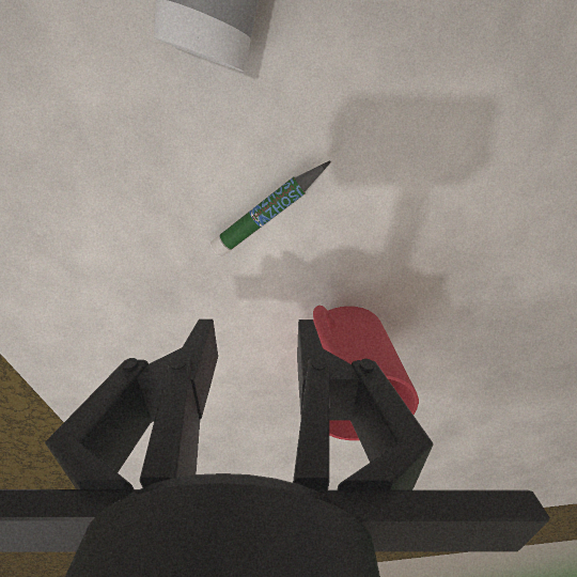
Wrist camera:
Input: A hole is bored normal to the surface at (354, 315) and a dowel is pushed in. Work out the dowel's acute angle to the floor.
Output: 0 deg.
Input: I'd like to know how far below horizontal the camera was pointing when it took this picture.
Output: 57 deg.
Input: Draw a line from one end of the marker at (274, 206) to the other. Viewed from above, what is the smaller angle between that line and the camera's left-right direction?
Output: 36 deg.
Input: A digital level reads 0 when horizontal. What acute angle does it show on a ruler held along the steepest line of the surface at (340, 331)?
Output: 90 deg.
